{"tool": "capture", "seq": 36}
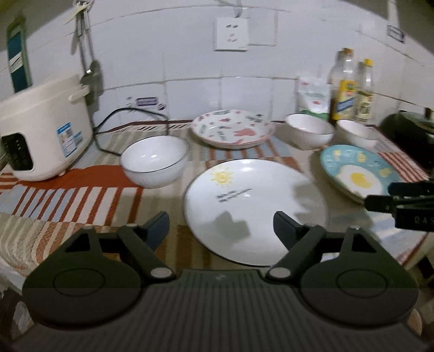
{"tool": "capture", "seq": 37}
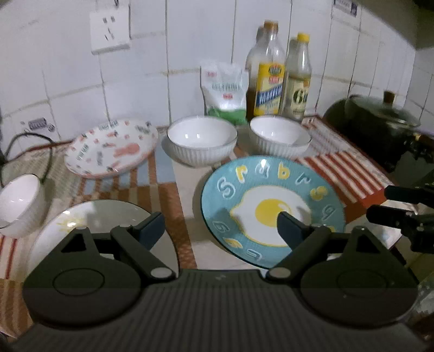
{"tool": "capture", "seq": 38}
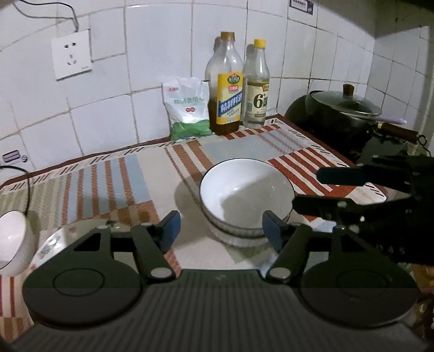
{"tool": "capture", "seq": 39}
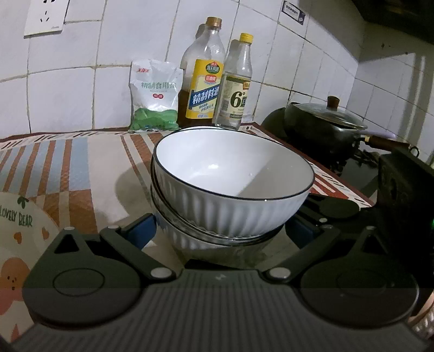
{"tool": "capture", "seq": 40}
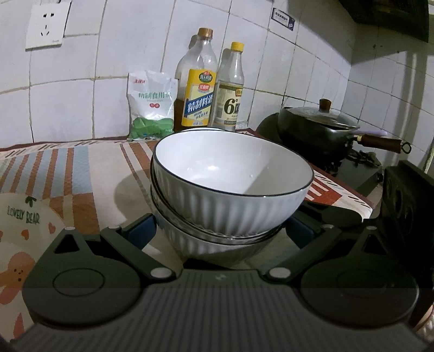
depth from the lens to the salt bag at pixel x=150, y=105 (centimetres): 40.2
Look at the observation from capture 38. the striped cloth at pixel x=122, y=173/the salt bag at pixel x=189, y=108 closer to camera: striped cloth
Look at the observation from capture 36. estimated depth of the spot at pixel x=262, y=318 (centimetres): 4.0
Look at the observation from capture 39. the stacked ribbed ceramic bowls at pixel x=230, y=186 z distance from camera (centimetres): 19.5
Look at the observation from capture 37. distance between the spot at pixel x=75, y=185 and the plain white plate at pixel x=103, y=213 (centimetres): 13.8
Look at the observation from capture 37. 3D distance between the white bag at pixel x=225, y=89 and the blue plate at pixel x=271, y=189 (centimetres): 26.6
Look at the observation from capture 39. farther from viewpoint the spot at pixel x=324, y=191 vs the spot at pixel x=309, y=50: spot at pixel x=309, y=50
